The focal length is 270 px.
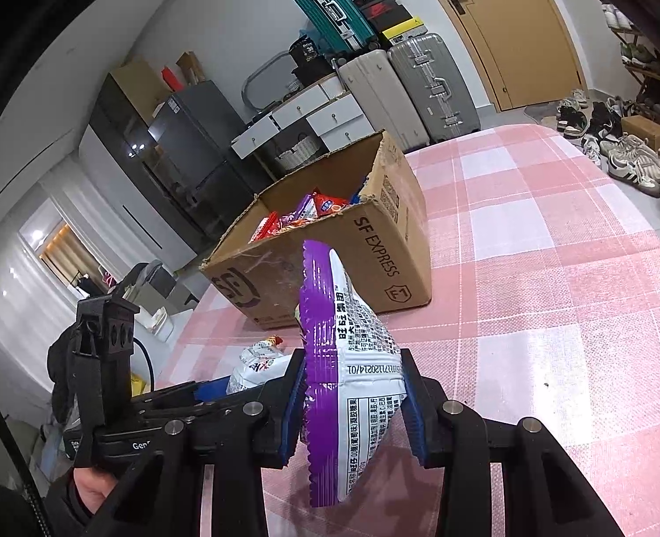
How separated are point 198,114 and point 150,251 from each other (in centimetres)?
226.0

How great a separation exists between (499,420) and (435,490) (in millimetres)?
55

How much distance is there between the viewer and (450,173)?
339mm

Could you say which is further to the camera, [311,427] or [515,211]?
[515,211]

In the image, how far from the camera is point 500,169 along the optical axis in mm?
278

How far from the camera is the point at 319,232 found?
182 mm

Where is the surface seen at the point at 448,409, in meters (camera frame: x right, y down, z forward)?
(0.037, 0.044, 0.071)

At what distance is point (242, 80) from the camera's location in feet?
6.475

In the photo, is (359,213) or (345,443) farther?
(359,213)

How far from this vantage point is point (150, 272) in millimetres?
1723

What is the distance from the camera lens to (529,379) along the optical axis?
118mm

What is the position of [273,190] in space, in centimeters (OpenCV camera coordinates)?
(-7.9, -10.8, 36.2)

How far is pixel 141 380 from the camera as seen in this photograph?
0.670 metres

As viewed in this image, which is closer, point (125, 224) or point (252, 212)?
point (252, 212)

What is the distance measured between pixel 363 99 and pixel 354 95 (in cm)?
6.3

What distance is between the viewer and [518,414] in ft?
0.354

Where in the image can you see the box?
(322, 235)

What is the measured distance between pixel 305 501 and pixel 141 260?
4.047m
